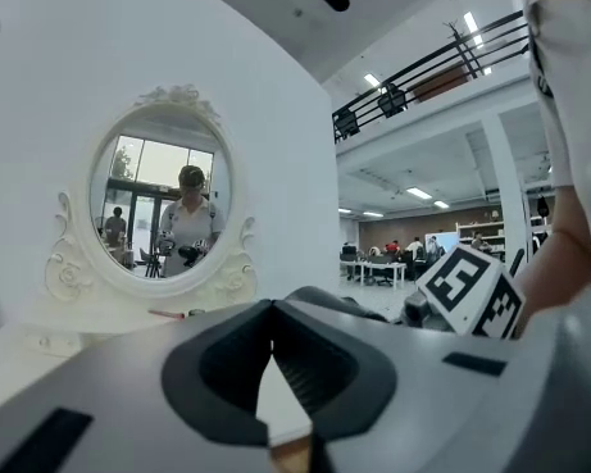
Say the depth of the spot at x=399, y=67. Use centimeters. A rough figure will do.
279 cm

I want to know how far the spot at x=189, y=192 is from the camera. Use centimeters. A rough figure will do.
56 cm

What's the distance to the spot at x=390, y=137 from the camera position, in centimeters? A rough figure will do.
213 cm

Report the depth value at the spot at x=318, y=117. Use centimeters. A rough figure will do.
94 cm

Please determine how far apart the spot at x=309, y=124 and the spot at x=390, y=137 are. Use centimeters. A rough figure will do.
179 cm

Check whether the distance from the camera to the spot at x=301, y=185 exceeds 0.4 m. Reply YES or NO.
YES

